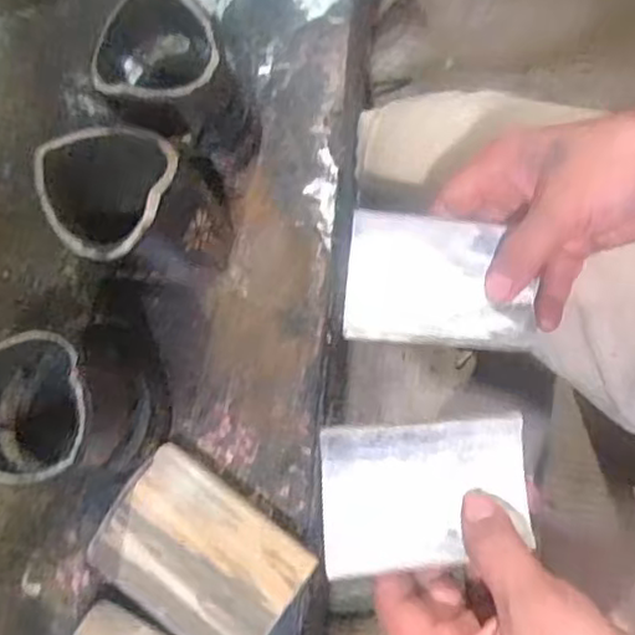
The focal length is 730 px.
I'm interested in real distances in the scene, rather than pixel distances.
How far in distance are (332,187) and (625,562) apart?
657mm

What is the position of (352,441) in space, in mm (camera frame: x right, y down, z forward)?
(18, 58, 354)

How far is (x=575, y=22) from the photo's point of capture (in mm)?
1008

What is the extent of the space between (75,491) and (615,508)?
68.0 centimetres

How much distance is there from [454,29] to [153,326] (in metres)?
0.767

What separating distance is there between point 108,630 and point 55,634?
0.139ft

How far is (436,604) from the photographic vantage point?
338mm

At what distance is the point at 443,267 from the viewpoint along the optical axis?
0.377 m

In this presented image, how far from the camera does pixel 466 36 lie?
3.348 ft

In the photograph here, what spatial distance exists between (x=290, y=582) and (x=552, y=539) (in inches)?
23.84

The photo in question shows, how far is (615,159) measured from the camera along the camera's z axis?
1.064ft

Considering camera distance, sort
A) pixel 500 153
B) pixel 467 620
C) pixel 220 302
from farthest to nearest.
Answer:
pixel 220 302 → pixel 500 153 → pixel 467 620

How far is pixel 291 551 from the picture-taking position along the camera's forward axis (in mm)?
378

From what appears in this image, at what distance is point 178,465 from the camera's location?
0.401 meters

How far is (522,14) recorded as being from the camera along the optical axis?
1.007 metres

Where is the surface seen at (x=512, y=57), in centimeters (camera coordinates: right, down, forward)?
(28.9, -38.6, 103.2)

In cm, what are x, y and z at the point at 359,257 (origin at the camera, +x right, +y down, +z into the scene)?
(2.3, -3.1, 37.6)

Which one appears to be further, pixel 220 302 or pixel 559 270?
pixel 220 302

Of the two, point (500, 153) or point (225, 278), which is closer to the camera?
point (500, 153)

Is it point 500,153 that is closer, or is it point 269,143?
point 500,153

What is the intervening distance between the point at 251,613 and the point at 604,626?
0.553 feet

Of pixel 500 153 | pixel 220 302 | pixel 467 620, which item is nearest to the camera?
pixel 467 620

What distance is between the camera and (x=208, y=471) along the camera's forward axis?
0.407m
